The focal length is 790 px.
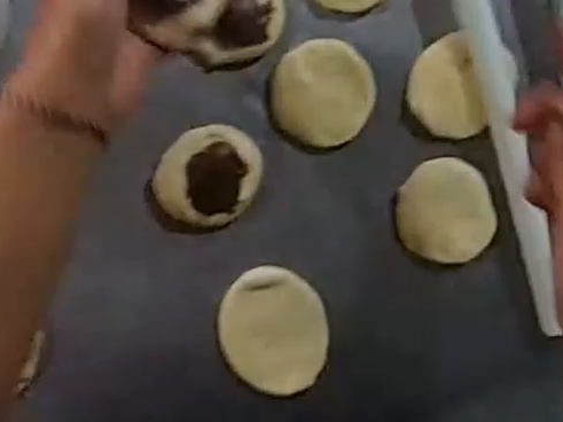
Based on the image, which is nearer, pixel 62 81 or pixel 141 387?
pixel 62 81

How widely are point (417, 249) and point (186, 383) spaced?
0.645 feet

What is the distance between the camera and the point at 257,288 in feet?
1.898

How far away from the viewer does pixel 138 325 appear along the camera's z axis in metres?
0.560

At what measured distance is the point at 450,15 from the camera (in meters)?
0.594

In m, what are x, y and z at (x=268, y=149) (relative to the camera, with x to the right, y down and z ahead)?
(-0.009, -0.045, 0.582)

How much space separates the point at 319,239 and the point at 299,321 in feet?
0.207

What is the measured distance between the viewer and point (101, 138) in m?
0.381

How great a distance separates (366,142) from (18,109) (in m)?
0.304

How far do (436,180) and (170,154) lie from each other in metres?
0.198

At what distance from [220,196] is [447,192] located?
6.66 inches

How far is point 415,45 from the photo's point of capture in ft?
1.967

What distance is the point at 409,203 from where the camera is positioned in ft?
1.959

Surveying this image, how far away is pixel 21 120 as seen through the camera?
0.351 meters

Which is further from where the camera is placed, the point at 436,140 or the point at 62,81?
the point at 436,140

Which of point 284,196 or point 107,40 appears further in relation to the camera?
point 284,196

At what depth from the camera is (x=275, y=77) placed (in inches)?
23.02

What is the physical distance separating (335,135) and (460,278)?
142mm

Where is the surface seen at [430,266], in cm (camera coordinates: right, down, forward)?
(11.2, 4.2, 59.8)

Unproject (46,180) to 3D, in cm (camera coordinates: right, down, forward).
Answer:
(-10.7, -1.4, 36.3)

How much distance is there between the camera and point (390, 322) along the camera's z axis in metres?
0.599
